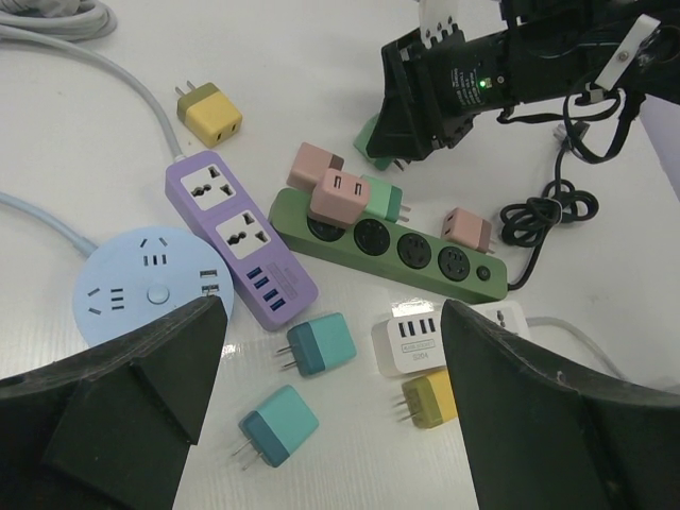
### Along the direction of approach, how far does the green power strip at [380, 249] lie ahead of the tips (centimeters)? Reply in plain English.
16.7 cm ahead.

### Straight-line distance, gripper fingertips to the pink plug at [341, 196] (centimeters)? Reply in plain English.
The fingertips are 19.3 cm from the pink plug at [341, 196].

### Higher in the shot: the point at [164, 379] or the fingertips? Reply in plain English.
In the shot, the fingertips appear higher than the point at [164, 379].

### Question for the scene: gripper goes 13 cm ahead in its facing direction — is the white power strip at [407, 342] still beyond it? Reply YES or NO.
NO

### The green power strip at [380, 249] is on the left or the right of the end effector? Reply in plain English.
My answer: right.

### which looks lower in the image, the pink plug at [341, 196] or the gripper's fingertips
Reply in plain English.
In the image, the gripper's fingertips appear lower than the pink plug at [341, 196].

